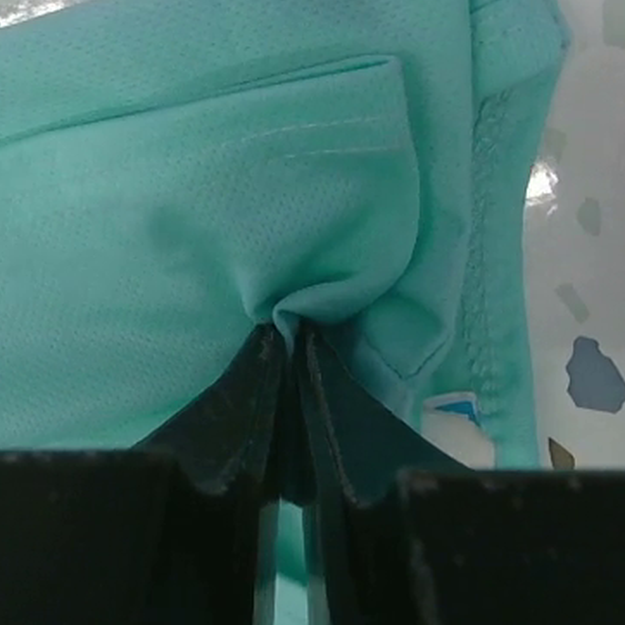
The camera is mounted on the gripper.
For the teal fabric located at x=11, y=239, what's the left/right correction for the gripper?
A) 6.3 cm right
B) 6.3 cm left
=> B
